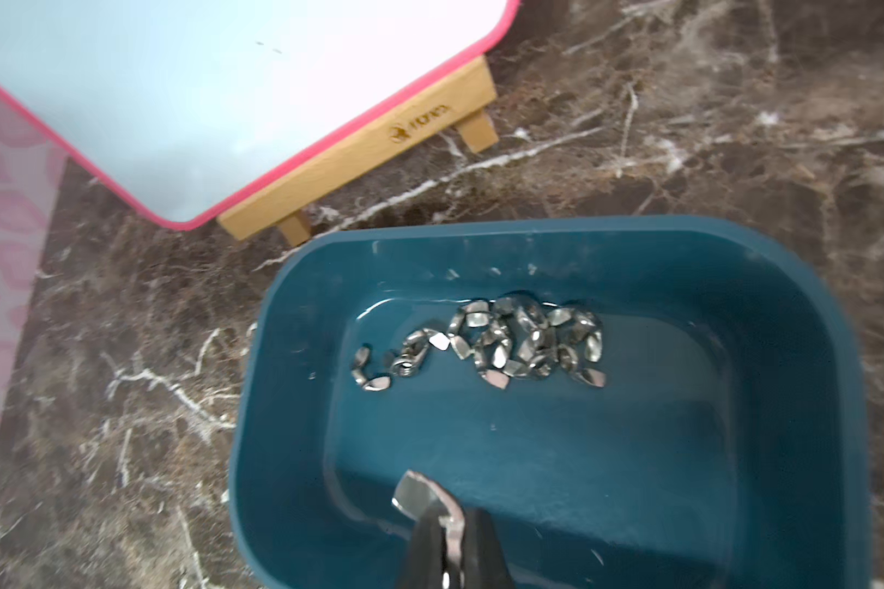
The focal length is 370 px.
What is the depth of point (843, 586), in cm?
9.9
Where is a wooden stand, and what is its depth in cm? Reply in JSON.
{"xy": [452, 103], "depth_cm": 19.5}
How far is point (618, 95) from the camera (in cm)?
21.4
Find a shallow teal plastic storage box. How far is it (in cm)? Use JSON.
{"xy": [673, 491], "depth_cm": 16.8}
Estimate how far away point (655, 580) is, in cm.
16.4
